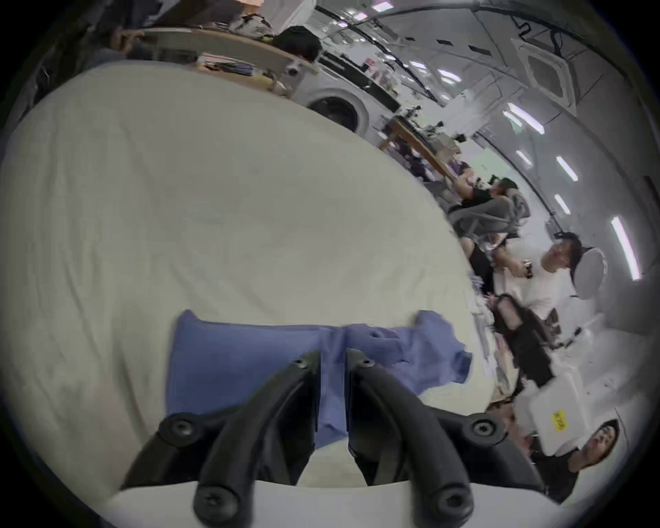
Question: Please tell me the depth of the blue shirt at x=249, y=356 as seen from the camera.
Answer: Roughly 14.7 centimeters

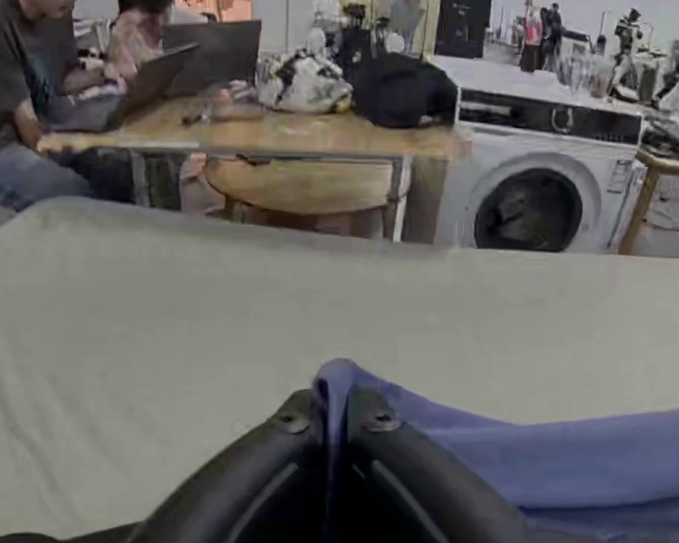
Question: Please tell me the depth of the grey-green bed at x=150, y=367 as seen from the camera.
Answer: Roughly 55.8 centimeters

